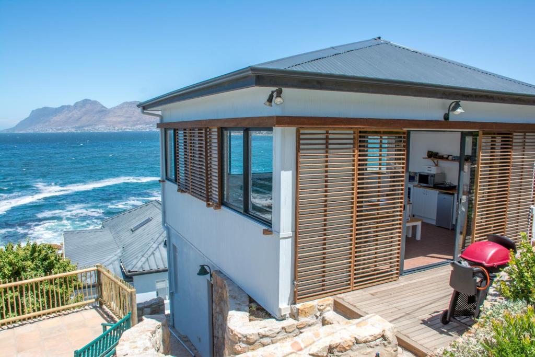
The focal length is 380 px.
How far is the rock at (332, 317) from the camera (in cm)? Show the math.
Edges: (321, 323), (347, 319)
Real size ≈ 36.7 cm
Apparent size = √((347 - 321)² + (323 - 319)²) = 26 px
Distance = focal length × real size / apparent size = 380 × 36.7 / 26 = 536.4 cm
